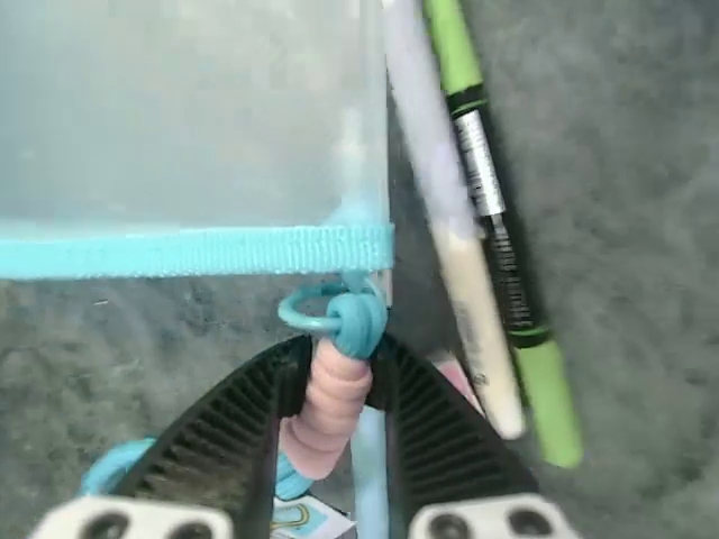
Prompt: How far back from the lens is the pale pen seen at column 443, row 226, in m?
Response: About 0.148 m

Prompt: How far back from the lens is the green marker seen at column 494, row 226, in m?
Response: About 0.145 m

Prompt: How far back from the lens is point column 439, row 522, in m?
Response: About 0.076 m

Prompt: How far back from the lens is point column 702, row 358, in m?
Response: About 0.158 m

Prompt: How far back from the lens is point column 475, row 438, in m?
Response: About 0.095 m

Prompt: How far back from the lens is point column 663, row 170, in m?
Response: About 0.149 m

